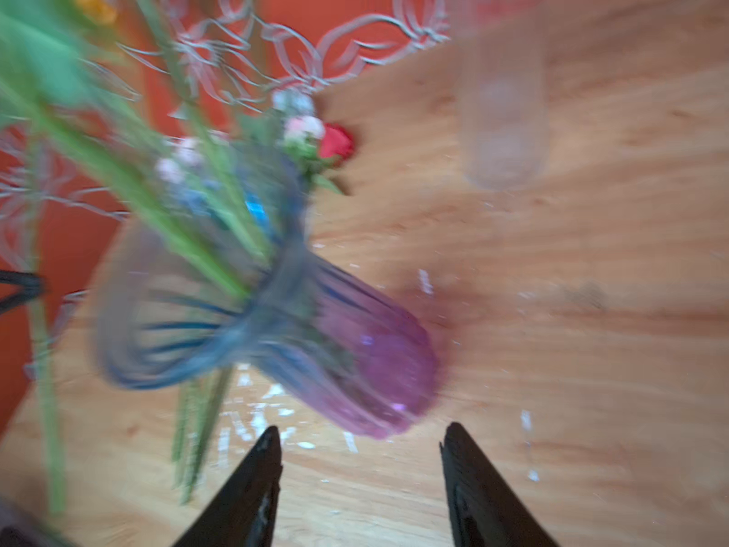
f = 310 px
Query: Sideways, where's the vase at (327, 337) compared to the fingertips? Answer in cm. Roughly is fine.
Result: Probably 2 centimetres left.
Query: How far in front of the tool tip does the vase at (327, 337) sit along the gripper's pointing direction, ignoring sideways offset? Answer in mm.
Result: 68 millimetres or so.
